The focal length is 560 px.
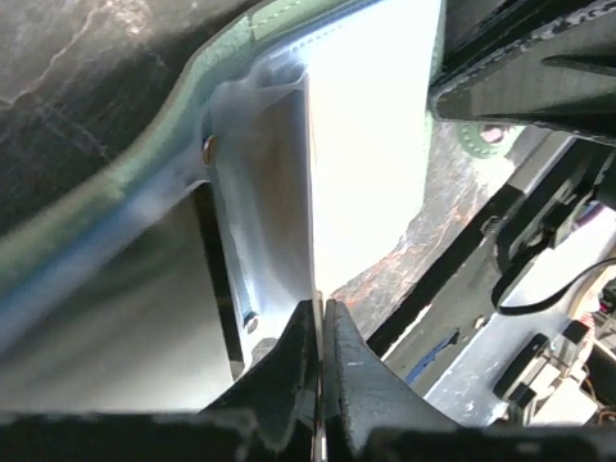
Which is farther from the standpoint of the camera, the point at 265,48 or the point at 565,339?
the point at 565,339

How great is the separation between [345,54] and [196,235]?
0.178ft

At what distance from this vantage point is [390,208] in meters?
0.184

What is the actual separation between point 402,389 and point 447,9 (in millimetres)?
111

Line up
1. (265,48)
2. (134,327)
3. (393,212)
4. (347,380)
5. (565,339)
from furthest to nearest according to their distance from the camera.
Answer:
(565,339) > (393,212) > (134,327) > (265,48) > (347,380)

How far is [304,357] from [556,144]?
0.239m

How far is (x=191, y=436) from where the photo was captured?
33 mm

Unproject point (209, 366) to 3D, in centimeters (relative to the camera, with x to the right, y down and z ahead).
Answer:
(-3.0, 4.2, 17.1)

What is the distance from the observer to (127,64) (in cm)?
9.8

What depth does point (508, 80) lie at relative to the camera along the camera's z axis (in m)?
0.145

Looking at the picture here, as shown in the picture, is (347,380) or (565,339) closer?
(347,380)

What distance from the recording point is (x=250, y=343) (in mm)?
177

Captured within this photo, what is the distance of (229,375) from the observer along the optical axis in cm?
18.3

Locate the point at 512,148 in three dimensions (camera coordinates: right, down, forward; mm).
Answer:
(91, -37, 244)

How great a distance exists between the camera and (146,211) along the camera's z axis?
11.8cm

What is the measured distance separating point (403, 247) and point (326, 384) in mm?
138

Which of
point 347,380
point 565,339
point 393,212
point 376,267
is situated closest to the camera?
point 347,380

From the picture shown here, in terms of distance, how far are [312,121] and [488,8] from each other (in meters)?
0.077

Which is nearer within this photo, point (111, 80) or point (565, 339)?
point (111, 80)

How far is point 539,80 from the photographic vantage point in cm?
14.4

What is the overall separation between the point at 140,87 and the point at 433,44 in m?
0.080

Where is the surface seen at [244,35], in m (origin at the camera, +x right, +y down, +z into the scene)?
(-0.012, -0.038, 0.109)

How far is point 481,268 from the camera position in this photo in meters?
0.312
